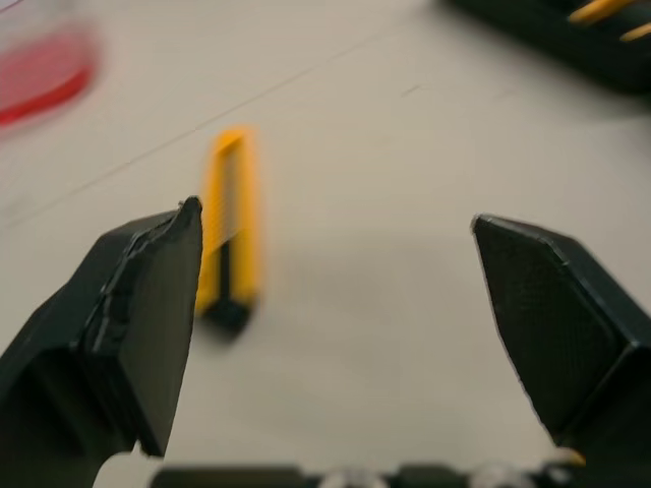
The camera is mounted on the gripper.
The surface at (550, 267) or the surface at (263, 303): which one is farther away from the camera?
surface at (263, 303)
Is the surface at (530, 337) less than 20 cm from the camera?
yes
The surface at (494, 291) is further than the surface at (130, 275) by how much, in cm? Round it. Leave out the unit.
3
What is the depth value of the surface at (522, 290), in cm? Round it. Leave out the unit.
8
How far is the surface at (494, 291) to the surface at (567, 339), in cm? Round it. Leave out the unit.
3
